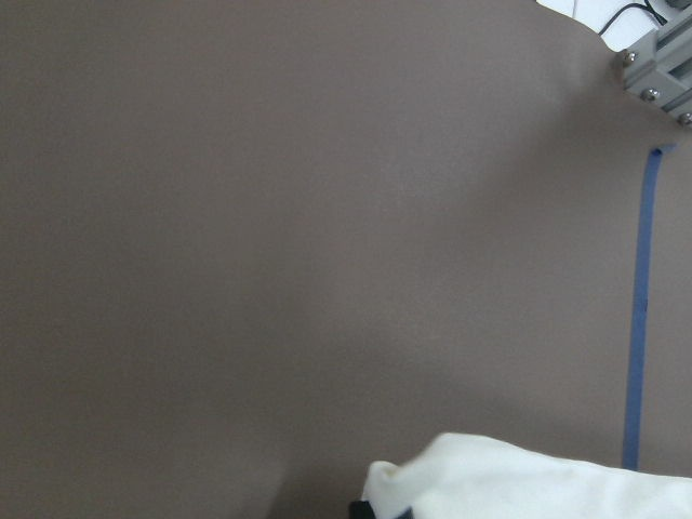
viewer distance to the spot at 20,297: 169 mm
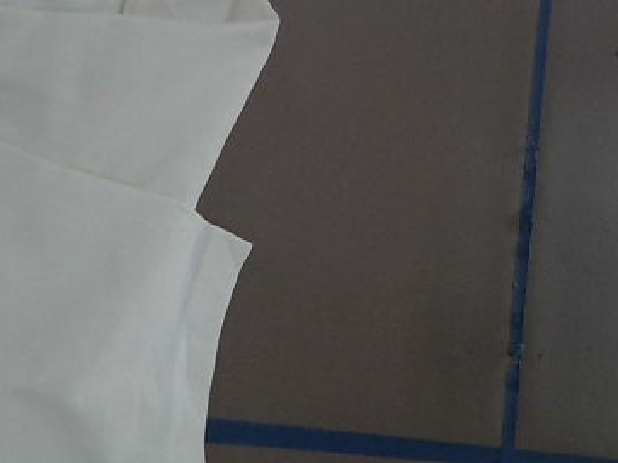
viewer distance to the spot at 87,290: 295 mm
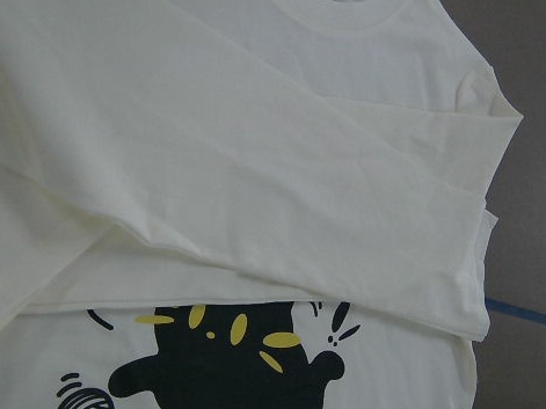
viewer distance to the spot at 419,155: 446 mm
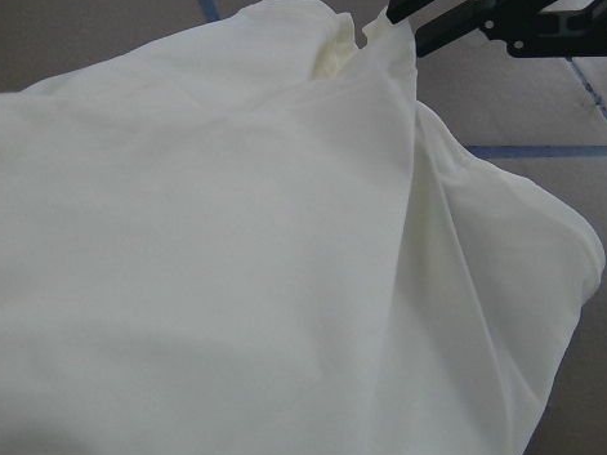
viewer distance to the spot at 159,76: 266 mm
